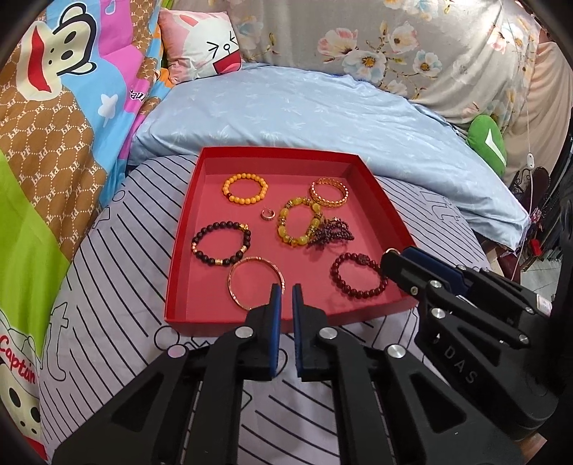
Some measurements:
Input: Could you figure out which of the spot at (x=213, y=336) and the light blue quilt at (x=304, y=106) is farther away? Answer in a sentence.
Output: It would be the light blue quilt at (x=304, y=106).
Input: Need depth of the spot at (x=423, y=131) from the camera. Answer in a sentence.
Output: It's roughly 635 mm from the lens.
Input: Locate the red tray and estimate the distance from the camera (mm).
Output: (x=178, y=272), 173 mm
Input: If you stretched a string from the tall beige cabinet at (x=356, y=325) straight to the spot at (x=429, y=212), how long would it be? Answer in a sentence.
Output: I can't find the tall beige cabinet in this picture.
Input: Is the gap between the camera and the spot at (x=270, y=177) smaller than 100 mm? Yes or no?
Output: no
